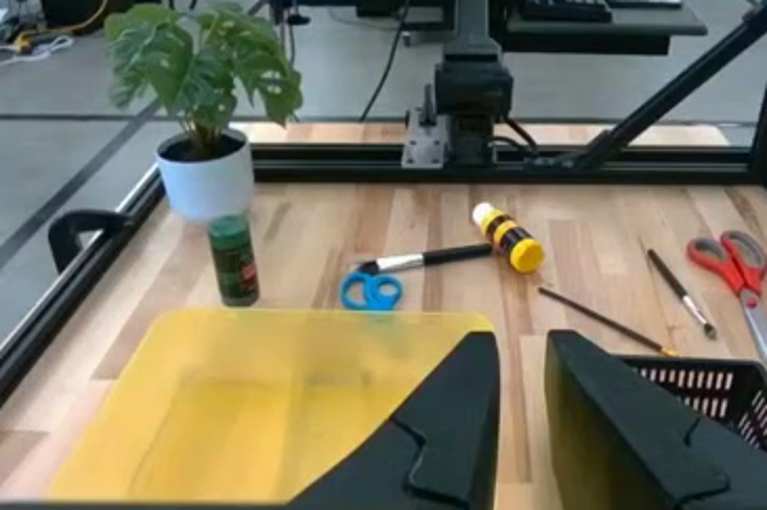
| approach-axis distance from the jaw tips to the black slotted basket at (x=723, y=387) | 13.1 inches. |
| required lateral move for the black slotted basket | Right. |
